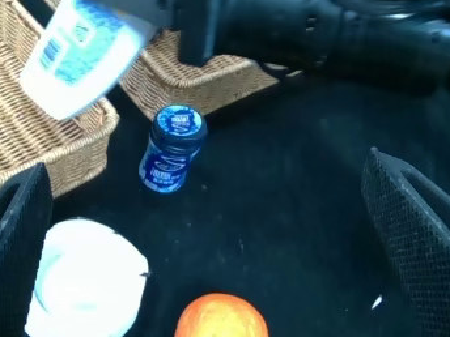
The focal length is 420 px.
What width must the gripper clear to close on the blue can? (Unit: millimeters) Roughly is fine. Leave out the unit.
43
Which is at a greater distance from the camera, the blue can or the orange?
blue can
